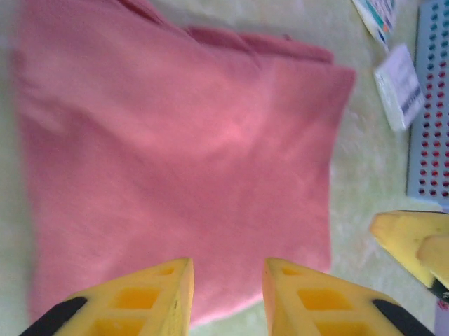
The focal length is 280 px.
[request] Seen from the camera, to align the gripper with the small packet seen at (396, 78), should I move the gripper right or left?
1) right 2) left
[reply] 1) right
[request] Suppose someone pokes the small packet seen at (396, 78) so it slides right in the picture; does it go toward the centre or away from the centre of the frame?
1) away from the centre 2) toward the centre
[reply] 1) away from the centre
